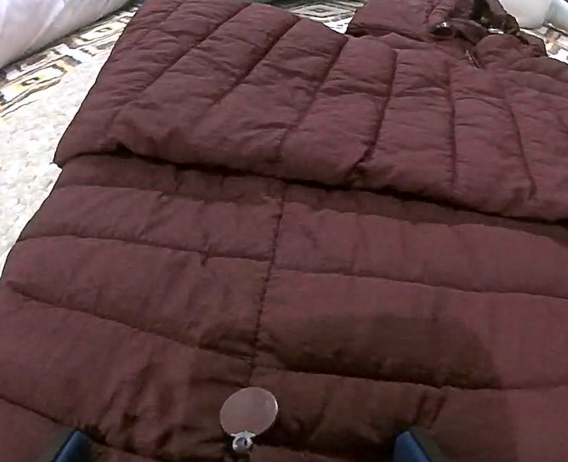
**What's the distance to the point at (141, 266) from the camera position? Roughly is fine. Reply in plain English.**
The image puts the point at (141, 266) at a depth of 6 in.

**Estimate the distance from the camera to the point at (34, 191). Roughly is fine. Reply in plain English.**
Relative to the camera, the point at (34, 191) sits at a depth of 9 in.

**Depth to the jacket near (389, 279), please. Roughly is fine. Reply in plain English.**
The camera is separated from the jacket near (389, 279) by 6 in.

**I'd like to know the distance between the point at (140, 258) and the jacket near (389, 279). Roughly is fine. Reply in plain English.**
distance from the point at (140, 258) to the jacket near (389, 279) is roughly 3 in

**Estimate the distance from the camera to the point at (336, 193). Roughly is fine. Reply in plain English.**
The estimated depth of the point at (336, 193) from the camera is 7 in.

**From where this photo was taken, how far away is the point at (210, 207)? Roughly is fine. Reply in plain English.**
The distance between the camera and the point at (210, 207) comes out to 7 in.

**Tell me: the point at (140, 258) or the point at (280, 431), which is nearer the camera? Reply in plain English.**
The point at (140, 258) and the point at (280, 431) differ in depth, and the closer of them is the point at (280, 431).

